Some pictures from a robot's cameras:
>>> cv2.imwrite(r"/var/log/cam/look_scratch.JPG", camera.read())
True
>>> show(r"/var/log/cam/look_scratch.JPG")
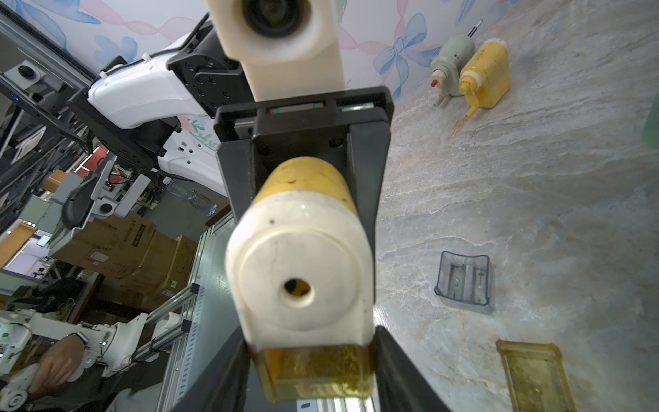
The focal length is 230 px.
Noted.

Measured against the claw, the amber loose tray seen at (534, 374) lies right.
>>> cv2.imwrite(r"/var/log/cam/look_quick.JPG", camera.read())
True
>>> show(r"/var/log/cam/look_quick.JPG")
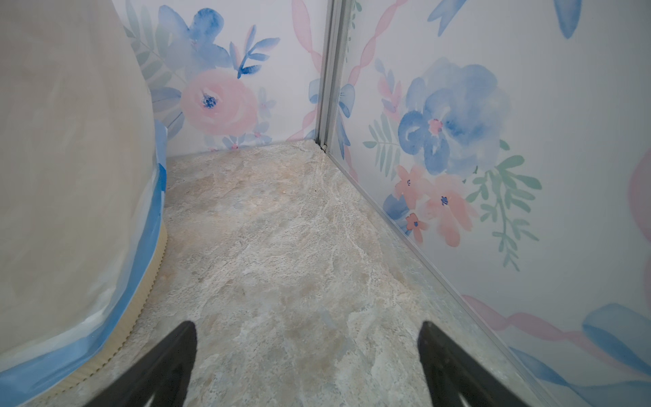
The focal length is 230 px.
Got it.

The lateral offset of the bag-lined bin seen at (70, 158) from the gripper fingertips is 5 inches to the left.
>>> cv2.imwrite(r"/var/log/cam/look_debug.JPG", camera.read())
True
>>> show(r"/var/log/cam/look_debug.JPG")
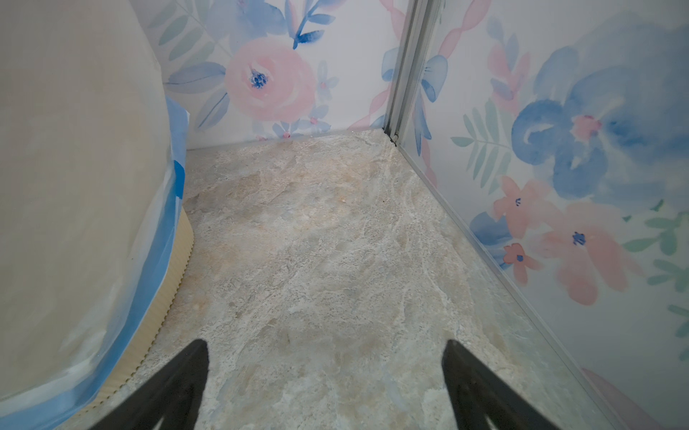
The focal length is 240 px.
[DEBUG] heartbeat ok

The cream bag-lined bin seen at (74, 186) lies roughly 6 inches from the fingertips.
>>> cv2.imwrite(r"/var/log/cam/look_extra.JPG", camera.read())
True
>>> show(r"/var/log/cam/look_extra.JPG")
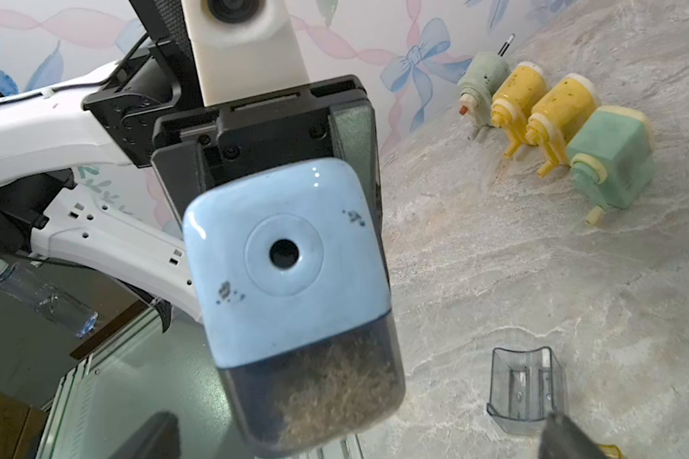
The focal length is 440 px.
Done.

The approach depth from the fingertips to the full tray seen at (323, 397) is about 1 inch.
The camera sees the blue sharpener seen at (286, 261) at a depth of 5 inches.
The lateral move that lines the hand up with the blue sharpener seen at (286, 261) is 1 inch to the left.
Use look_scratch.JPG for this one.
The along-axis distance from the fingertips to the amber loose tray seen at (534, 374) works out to 3 inches.
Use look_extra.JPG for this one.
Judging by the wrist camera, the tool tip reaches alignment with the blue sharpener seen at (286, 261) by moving up.
